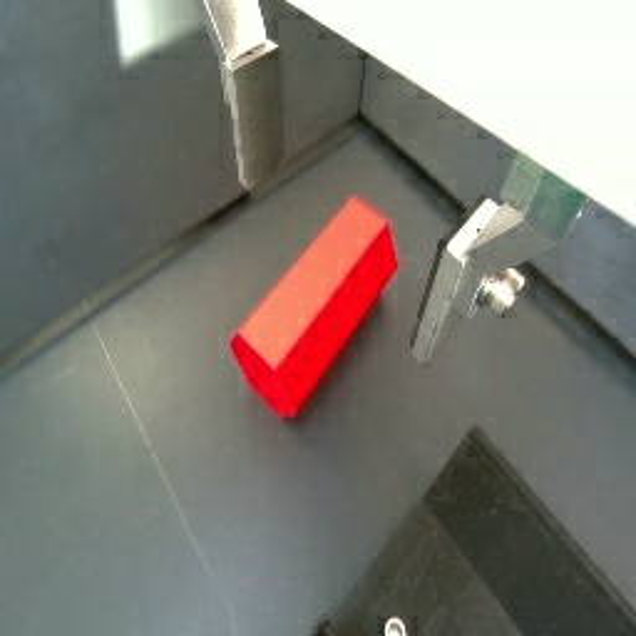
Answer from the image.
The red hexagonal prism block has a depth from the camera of twenty centimetres.
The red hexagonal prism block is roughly five centimetres across.
